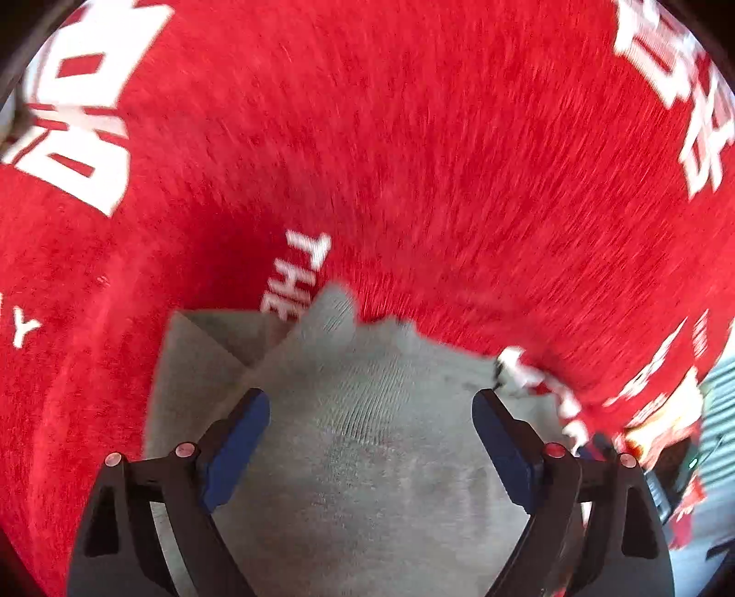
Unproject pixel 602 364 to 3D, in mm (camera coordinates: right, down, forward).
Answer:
(271, 59, 245)

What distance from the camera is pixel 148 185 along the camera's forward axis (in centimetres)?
15.7

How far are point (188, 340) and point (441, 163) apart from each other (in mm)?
161

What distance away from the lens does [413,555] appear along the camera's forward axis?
0.14 m

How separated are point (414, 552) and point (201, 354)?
184 mm

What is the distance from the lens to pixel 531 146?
0.371 ft

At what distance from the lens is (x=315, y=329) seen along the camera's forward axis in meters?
0.17

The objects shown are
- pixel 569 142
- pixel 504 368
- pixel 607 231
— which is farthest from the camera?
pixel 504 368

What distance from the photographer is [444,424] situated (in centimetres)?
20.5

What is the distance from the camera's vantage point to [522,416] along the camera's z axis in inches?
10.04

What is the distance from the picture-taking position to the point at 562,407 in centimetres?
35.4

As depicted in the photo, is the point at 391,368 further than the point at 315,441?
Yes

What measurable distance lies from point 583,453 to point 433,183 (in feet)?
1.13

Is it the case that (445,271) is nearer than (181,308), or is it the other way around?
(181,308)

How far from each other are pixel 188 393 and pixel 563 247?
238 mm

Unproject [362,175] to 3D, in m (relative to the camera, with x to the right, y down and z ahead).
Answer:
(-0.004, -0.073, 0.136)

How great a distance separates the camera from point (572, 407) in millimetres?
376
